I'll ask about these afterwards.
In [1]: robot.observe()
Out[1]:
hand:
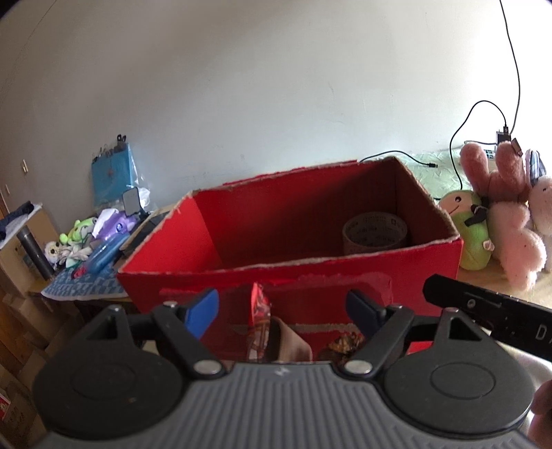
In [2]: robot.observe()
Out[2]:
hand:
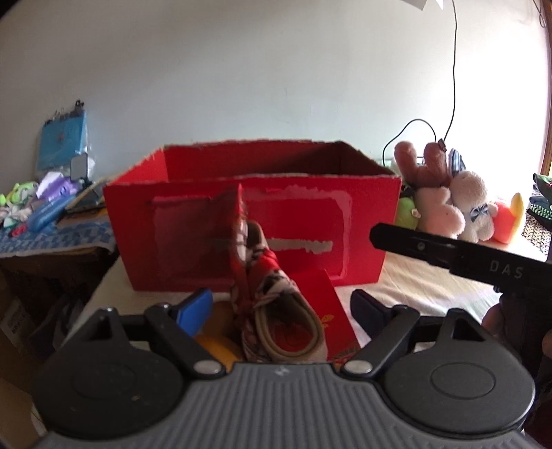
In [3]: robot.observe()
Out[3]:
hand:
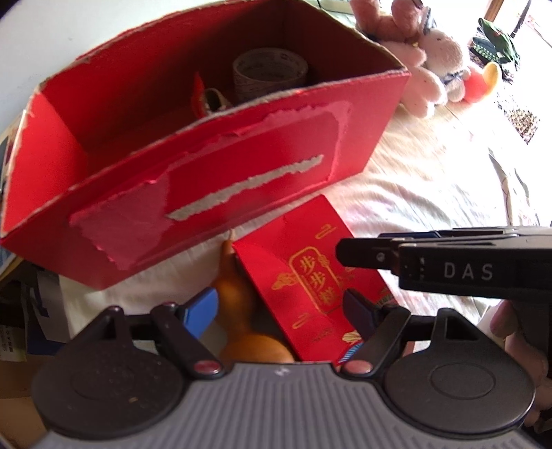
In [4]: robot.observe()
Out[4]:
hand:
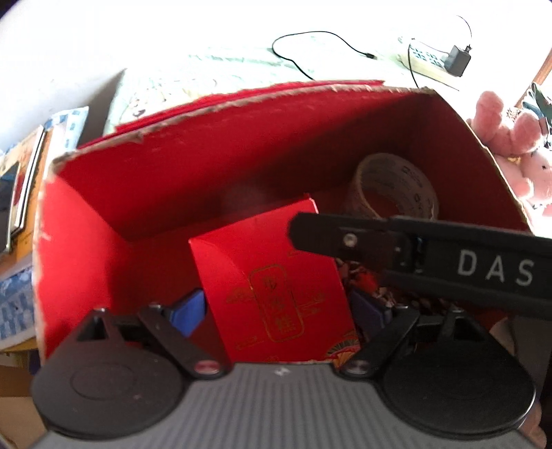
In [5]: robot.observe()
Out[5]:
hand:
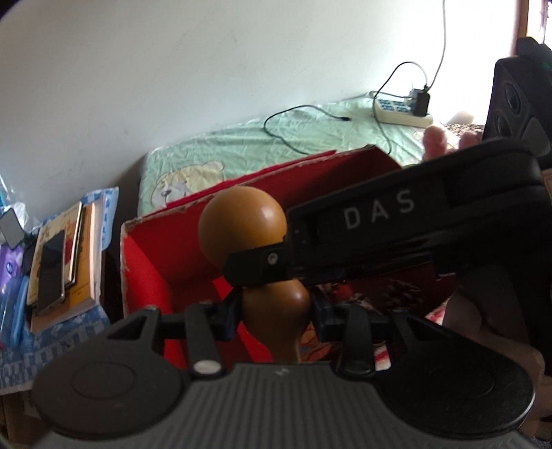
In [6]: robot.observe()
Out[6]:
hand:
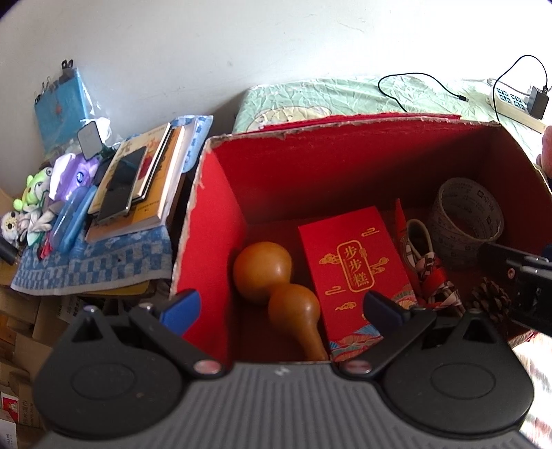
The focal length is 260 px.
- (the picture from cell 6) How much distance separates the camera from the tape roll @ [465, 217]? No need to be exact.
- approx. 254 millimeters
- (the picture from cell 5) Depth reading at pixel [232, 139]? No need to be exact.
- approx. 539 millimeters
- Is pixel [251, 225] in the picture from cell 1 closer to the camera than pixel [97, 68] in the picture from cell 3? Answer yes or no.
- no
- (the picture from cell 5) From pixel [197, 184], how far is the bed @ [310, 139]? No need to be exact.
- approx. 251 millimeters
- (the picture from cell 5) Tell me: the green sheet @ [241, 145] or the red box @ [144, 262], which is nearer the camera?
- the red box
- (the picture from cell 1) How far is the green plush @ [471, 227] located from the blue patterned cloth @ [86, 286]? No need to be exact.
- approx. 752 millimeters
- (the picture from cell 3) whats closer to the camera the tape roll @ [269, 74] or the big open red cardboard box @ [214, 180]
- the big open red cardboard box
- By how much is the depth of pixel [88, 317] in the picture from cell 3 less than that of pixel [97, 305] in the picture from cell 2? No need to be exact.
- 47 millimeters
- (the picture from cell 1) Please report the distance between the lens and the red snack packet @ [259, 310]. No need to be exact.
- approx. 167 millimeters
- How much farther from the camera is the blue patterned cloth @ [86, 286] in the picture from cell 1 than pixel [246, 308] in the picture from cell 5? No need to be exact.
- 362 millimeters
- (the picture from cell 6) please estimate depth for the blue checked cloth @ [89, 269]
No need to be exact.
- approx. 331 millimeters
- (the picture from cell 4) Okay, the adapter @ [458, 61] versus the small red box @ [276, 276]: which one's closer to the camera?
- the small red box
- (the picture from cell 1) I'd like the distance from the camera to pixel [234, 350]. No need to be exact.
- approx. 210 millimeters
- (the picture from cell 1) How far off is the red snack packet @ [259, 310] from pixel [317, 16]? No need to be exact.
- approx. 657 millimeters
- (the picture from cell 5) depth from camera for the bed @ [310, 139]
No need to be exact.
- approx. 521 millimeters
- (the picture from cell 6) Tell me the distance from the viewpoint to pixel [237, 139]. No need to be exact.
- approx. 201 millimeters
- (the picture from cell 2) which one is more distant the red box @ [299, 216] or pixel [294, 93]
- pixel [294, 93]
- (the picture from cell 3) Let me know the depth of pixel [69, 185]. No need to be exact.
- approx. 187 millimeters
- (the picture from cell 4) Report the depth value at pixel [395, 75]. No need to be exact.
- approx. 394 millimeters
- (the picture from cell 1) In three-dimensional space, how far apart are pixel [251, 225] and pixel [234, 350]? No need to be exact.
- approx. 186 millimeters
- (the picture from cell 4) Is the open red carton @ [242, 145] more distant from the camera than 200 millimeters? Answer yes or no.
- no
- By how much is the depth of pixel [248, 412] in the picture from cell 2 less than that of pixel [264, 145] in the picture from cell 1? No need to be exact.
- 649 millimeters
